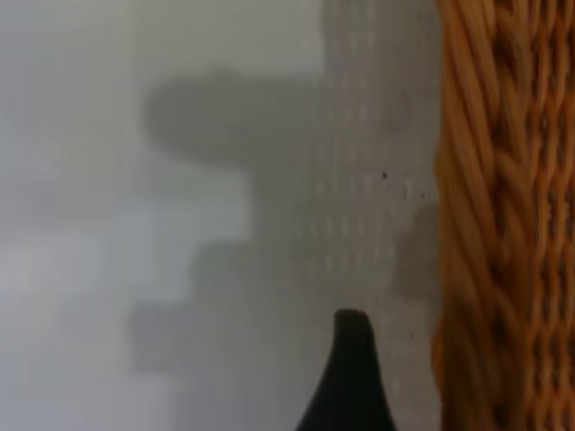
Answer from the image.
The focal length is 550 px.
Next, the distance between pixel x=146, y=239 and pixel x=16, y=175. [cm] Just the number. 4.8
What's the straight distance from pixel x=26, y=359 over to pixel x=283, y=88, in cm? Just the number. 12.8
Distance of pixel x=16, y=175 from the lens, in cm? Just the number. 18.6
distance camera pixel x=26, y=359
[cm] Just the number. 19.1
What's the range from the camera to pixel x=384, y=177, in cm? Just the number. 19.1
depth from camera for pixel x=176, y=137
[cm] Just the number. 18.9
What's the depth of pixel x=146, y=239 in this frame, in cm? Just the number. 19.0
